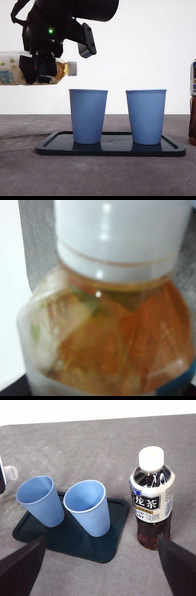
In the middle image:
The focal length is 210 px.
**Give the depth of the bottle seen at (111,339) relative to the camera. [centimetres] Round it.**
23 centimetres

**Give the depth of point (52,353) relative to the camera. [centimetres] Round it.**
12 centimetres

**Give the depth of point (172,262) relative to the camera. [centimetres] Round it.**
25 centimetres

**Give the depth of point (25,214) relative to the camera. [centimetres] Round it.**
56 centimetres

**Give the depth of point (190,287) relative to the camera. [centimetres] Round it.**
23 centimetres

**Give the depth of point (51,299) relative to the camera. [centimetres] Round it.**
29 centimetres

